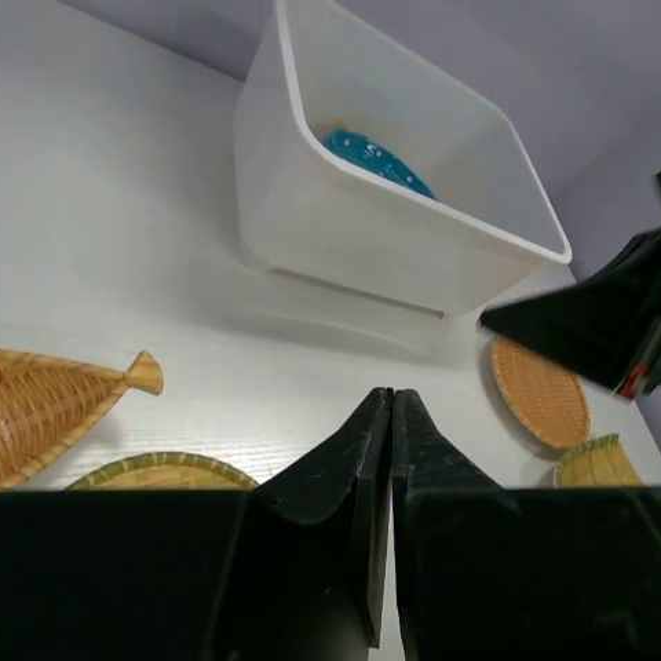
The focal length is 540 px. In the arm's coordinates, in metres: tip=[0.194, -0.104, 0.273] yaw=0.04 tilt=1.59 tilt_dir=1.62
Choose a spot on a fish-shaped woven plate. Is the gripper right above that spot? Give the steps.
Fish-shaped woven plate: pixel (33, 402)
Where the gripper would land: (131, 606)
Gap right in the image ≈ -0.093 m
Gap up in the image ≈ 0.095 m
Image right, in the arm's axes = (cos(yaw), sin(yaw)) = (cos(0.04), sin(0.04)) = (0.999, 0.040)
Image up, in the arm's axes = (-sin(yaw), cos(yaw)) = (-0.040, 0.999)
Move = gap right × image right + gap up × image up = -0.093 × (0.999, 0.040) + 0.095 × (-0.040, 0.999) = (-0.097, 0.091) m
Goal = tip + move = (0.194, -0.104) + (-0.097, 0.091) = (0.097, -0.013) m
Length of the move = √((-0.097)² + 0.091²) = 0.133 m
Lined up (within 0.02 m)? 0.133 ≥ 0.02, so no
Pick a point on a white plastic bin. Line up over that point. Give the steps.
White plastic bin: pixel (321, 219)
Where the gripper would land: (131, 606)
Gap right in the image ≈ 0.039 m
Gap up in the image ≈ 0.292 m
Image right, in the arm's axes = (cos(yaw), sin(yaw)) = (cos(0.04), sin(0.04)) = (0.999, 0.040)
Image up, in the arm's axes = (-sin(yaw), cos(yaw)) = (-0.040, 0.999)
Move = gap right × image right + gap up × image up = 0.039 × (0.999, 0.040) + 0.292 × (-0.040, 0.999) = (0.027, 0.293) m
Goal = tip + move = (0.194, -0.104) + (0.027, 0.293) = (0.221, 0.189) m
Length of the move = √(0.027² + 0.293²) = 0.294 m
Already lined up (within 0.02 m)? 0.294 ≥ 0.02, so no
